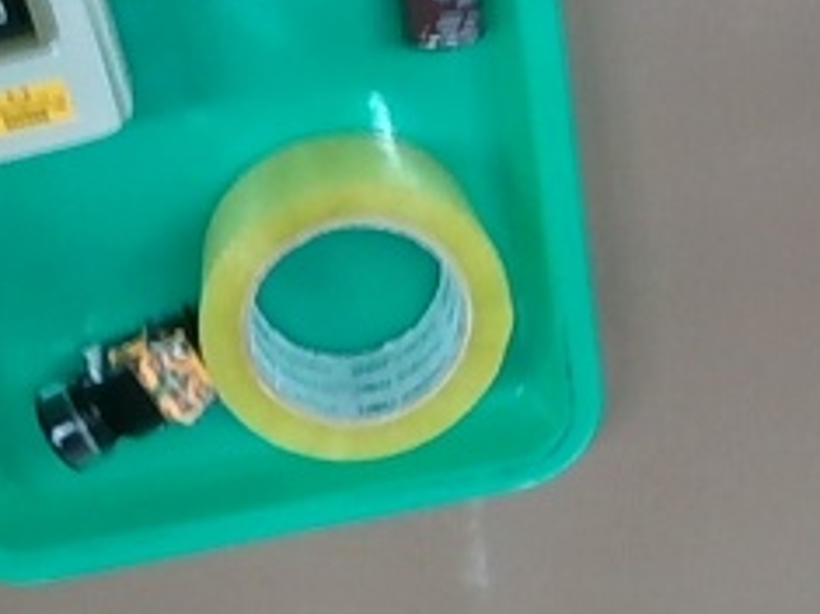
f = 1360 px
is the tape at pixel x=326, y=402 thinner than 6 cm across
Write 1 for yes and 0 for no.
0

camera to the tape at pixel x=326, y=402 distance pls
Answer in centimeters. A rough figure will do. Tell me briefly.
The tape at pixel x=326, y=402 lies at roughly 50 cm from the camera.

